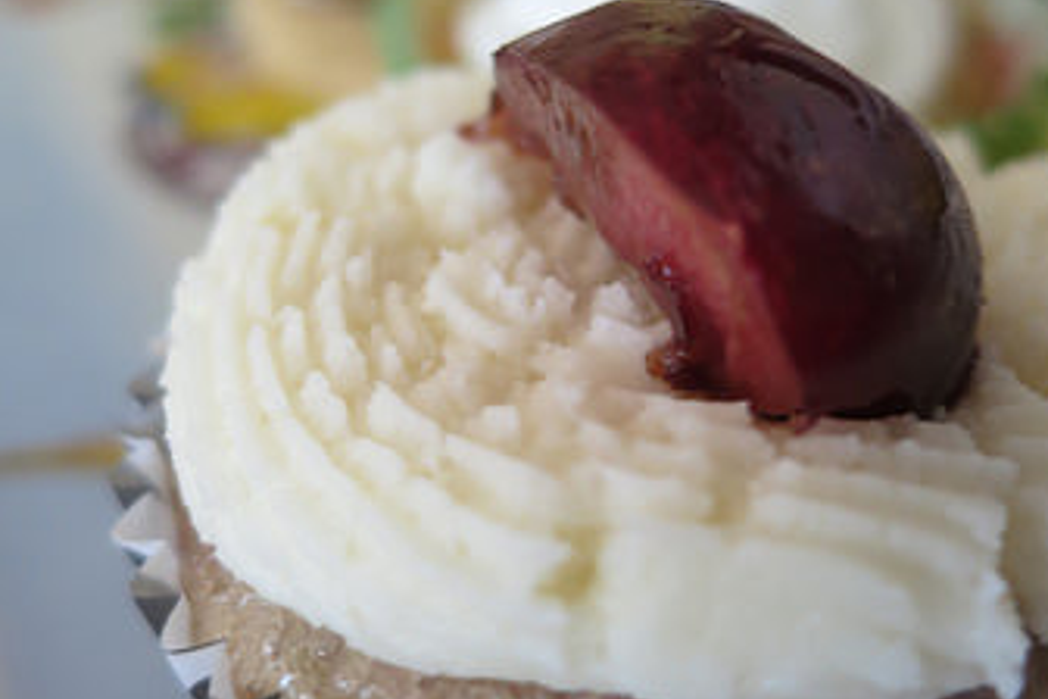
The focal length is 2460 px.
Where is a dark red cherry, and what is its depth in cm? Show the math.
Pixel: (759, 204)
Endpoints: (547, 29), (965, 379)
Span in the image = √((965 − 547)² + (379 − 29)²) = 545 px
Actual span ≈ 3.0 cm
Distance from the camera = focal length × actual span / span in the image = 2460 × 3.0 / 545 = 13.5 cm
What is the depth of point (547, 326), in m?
0.142
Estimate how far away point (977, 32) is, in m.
0.225
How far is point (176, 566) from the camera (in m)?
0.151
